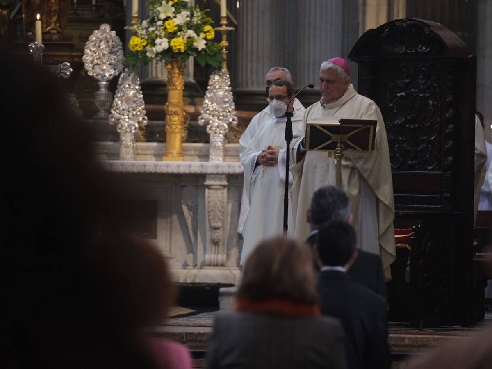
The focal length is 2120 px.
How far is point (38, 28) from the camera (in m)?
15.852
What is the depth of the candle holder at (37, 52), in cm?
1459.4
